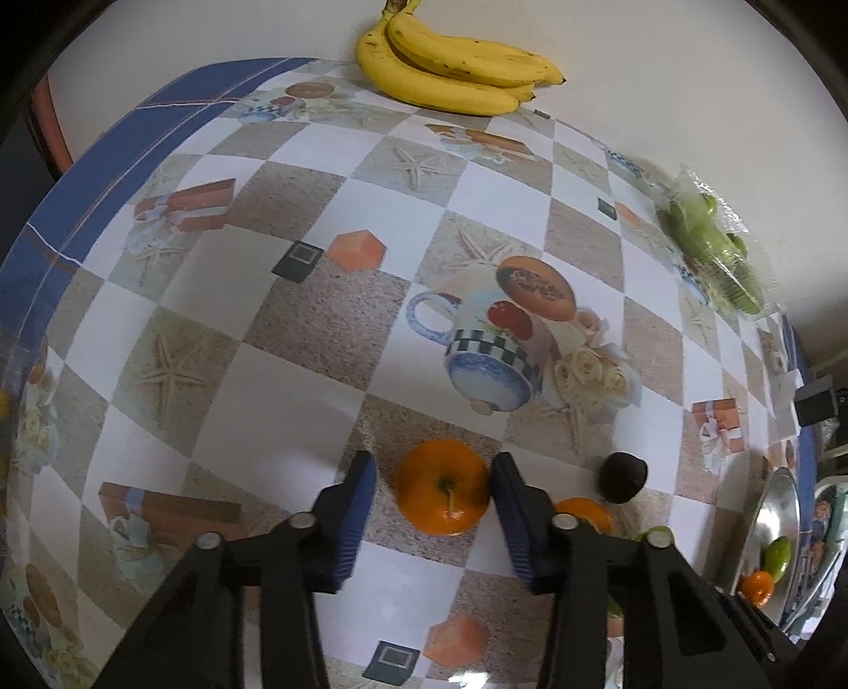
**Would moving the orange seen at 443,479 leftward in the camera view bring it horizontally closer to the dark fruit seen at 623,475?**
no

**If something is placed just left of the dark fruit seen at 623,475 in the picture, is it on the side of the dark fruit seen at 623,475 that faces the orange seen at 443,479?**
yes

